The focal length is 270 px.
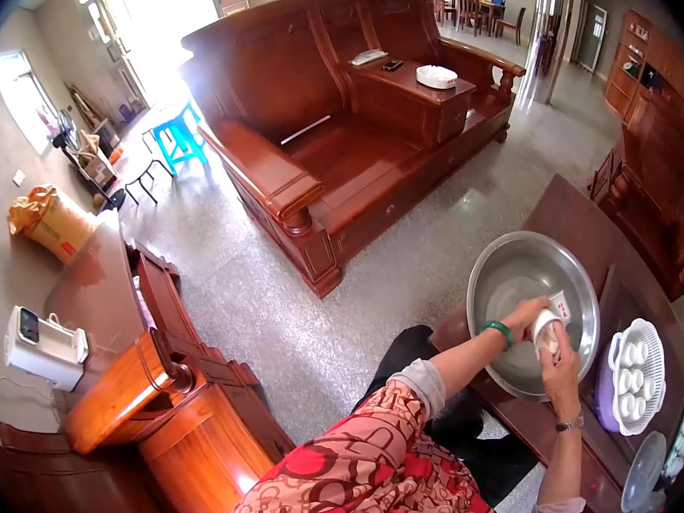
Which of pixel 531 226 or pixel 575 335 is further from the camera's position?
pixel 531 226

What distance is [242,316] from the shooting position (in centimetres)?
112.0

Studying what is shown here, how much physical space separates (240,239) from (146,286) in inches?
22.41

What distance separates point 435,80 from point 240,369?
4.368ft

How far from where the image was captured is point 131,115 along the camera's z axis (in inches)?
101.25

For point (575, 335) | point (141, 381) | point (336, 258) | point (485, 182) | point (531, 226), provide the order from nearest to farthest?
1. point (575, 335)
2. point (141, 381)
3. point (531, 226)
4. point (336, 258)
5. point (485, 182)

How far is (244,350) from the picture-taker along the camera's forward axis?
3.418 ft

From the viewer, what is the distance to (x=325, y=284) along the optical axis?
40.70 inches

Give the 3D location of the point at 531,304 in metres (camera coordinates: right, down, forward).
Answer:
(0.321, 0.082, 0.364)

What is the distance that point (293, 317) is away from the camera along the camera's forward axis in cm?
109.5

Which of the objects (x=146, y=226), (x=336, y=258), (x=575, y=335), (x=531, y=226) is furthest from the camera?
(x=146, y=226)

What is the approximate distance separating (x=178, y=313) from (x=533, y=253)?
1.215 metres

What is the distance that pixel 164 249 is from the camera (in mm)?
1359

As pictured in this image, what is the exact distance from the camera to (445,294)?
3.479ft

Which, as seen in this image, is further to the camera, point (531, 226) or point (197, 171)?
point (197, 171)

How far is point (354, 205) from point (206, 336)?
87.9 cm

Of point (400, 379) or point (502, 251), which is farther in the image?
point (502, 251)

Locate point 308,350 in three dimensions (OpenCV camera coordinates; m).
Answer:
(-0.135, 0.377, 1.022)

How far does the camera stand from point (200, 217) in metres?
1.444

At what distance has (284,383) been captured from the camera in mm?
962

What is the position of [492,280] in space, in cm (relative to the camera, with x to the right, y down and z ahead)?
(29.5, 4.8, 46.4)

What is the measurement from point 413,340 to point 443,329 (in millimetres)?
79

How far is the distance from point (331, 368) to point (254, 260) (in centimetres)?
63.3
